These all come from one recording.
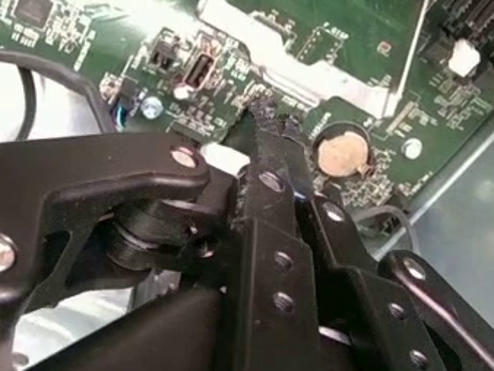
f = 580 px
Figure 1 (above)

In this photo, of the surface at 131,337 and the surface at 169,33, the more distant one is the surface at 169,33.
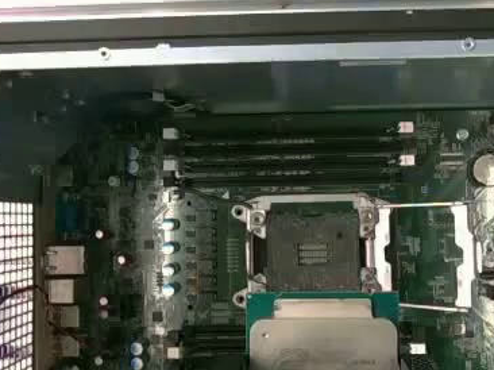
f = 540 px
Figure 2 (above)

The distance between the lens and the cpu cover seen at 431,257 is 13.2 inches.
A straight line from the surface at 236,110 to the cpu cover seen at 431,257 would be 6.2 inches long.
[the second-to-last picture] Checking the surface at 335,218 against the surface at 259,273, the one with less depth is the surface at 259,273.
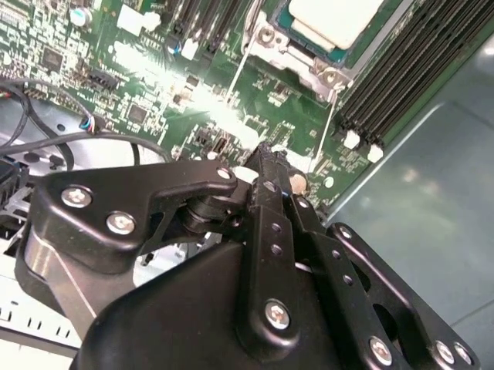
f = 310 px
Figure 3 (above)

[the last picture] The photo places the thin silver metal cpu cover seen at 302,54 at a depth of 7.1 inches.
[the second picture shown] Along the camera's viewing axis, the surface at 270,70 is 10.2 inches out.
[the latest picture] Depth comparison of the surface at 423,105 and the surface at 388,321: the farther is the surface at 423,105.
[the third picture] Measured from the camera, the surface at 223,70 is 7.5 inches away.
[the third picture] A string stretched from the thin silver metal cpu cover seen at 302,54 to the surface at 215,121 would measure 2.8 inches.
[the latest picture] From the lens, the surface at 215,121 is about 8.3 inches away.
